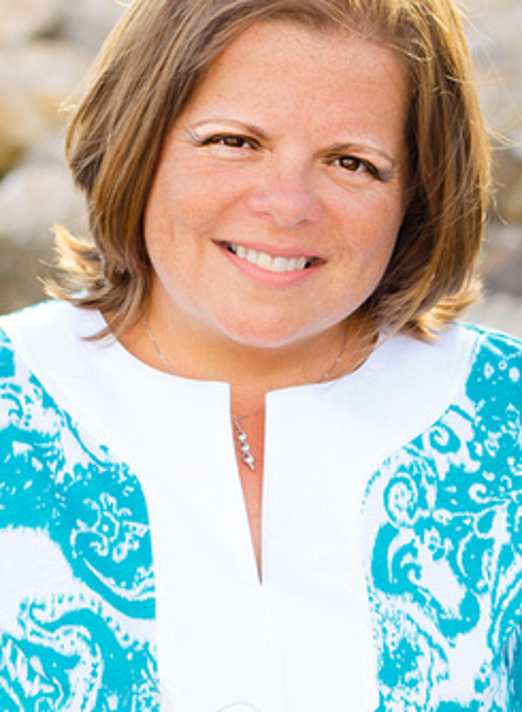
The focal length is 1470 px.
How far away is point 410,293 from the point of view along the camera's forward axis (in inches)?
74.8

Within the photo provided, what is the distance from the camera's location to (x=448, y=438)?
179 cm

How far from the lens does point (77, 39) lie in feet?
38.5

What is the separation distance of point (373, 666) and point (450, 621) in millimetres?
106

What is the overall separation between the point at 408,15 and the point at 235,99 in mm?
221

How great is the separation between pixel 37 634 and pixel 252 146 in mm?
596

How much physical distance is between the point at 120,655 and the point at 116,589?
0.24ft

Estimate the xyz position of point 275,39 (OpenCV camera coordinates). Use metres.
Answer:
(0.02, -0.35, 1.65)

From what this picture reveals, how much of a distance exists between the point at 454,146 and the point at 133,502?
575 mm

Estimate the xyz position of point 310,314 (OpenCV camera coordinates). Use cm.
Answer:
(6, -5, 173)

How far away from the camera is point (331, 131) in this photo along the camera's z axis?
1659mm

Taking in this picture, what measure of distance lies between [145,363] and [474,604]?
490mm

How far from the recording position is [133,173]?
1.74 m

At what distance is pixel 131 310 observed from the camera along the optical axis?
6.04 ft

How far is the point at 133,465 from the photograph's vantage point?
1.71m

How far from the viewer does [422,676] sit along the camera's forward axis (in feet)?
5.43

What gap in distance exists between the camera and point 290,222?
1.65 metres

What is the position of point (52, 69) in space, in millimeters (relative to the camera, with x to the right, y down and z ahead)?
(-1410, -1938, 10180)
